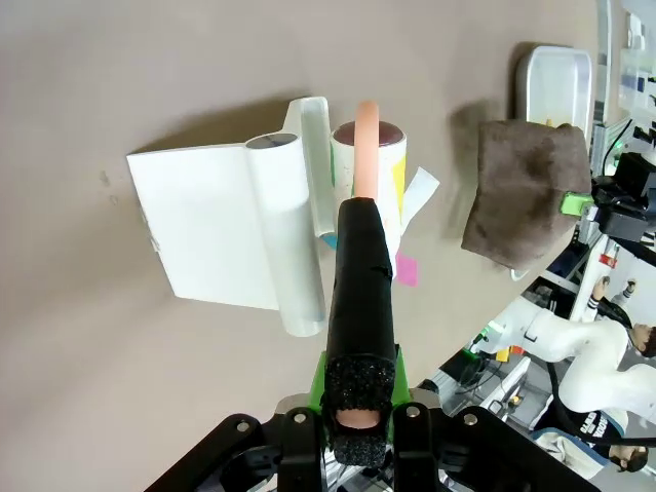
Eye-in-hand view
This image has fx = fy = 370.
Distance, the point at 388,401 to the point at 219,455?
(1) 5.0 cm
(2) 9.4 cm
(1) 5.0 cm
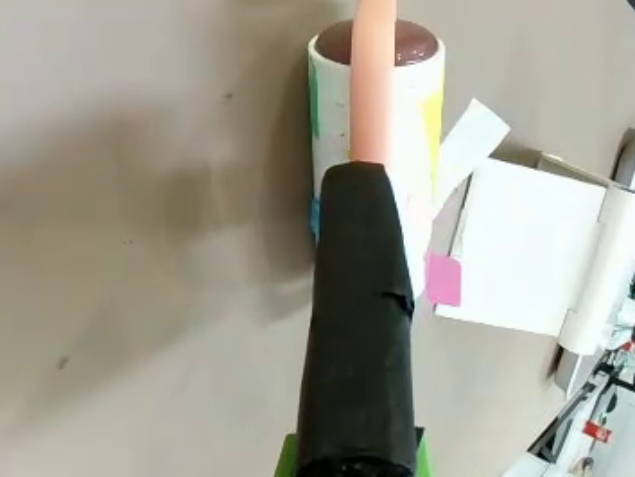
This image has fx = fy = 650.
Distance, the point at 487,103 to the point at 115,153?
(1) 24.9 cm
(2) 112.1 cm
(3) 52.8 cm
(1) 24.9 cm
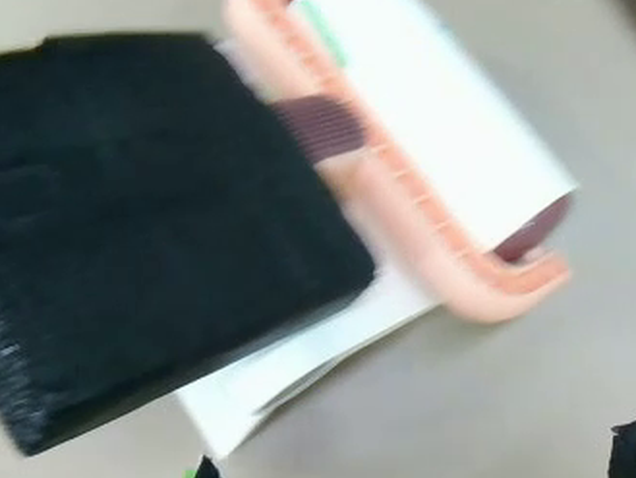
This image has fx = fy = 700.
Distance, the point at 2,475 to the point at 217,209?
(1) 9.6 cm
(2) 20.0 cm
(2) 20.0 cm
